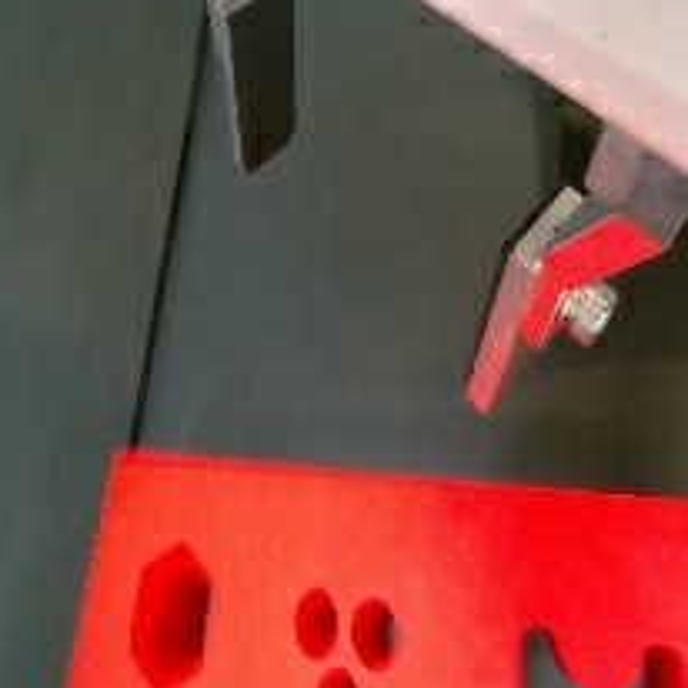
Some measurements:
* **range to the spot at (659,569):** 149 mm
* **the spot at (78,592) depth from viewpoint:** 243 mm
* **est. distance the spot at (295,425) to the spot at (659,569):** 154 mm
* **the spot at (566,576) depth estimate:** 156 mm
